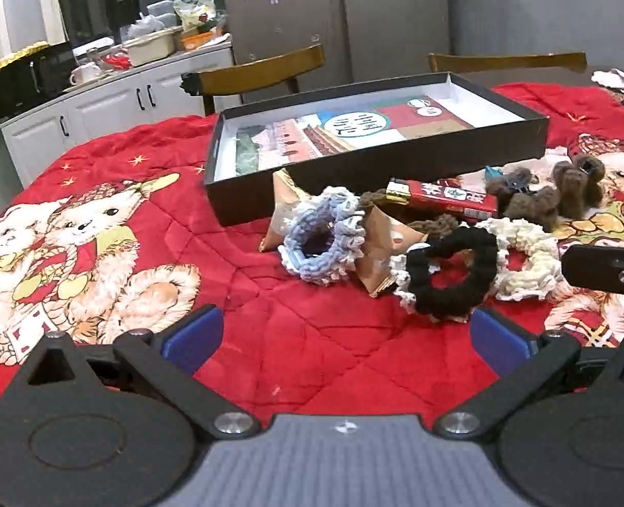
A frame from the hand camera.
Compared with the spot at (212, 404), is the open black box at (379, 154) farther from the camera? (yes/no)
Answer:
yes
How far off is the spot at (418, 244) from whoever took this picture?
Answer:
From the lens, the spot at (418, 244) is about 23.0 centimeters away.
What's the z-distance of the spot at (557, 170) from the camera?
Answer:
The spot at (557, 170) is at a depth of 23.6 centimeters.
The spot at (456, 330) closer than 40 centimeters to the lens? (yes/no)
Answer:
yes
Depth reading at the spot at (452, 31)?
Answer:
The spot at (452, 31) has a depth from the camera of 145.1 centimeters.
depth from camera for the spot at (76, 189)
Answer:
From the look of it, the spot at (76, 189) is 44.5 centimeters from the camera.
